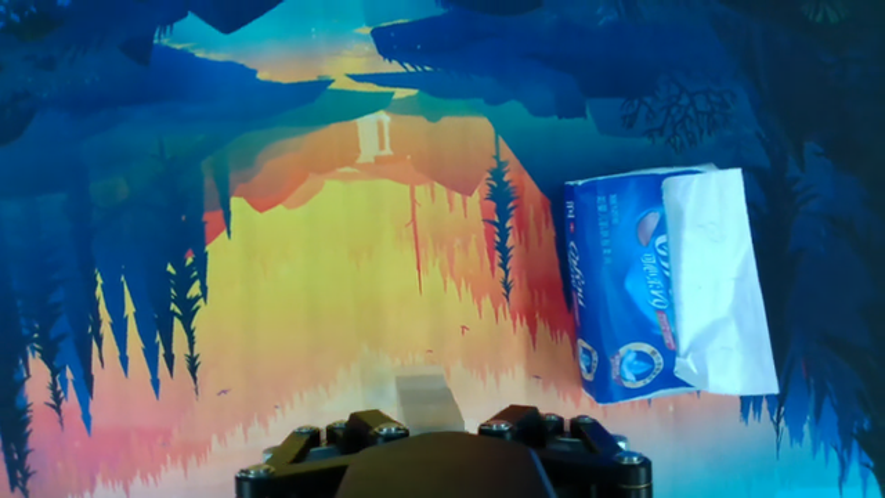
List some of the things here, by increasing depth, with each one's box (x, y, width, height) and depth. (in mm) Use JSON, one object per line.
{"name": "blue tissue pack", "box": [566, 169, 135, 235], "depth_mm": 376}
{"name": "white tissue", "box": [662, 169, 117, 227], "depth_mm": 379}

